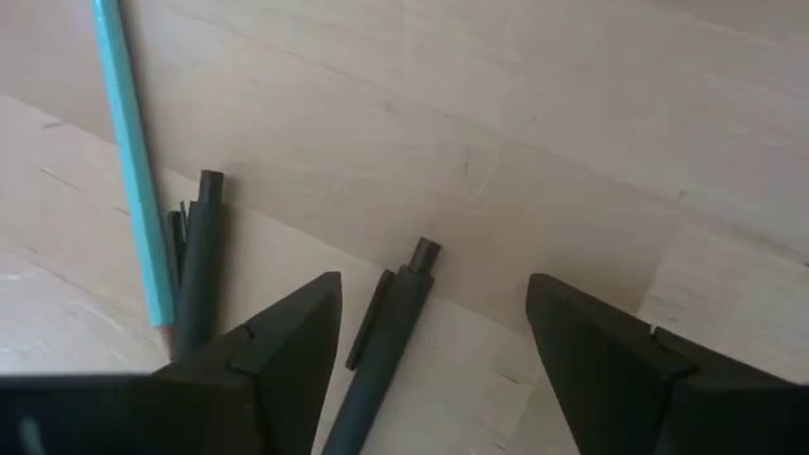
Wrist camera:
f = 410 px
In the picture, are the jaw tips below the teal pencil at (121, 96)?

Yes.

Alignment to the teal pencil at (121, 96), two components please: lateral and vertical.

Needs 93 millimeters left and 49 millimeters up to point at the teal pencil at (121, 96).

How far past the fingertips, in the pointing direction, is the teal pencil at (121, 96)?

29 millimeters.

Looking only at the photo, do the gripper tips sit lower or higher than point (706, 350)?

The gripper tips are higher in the photo.

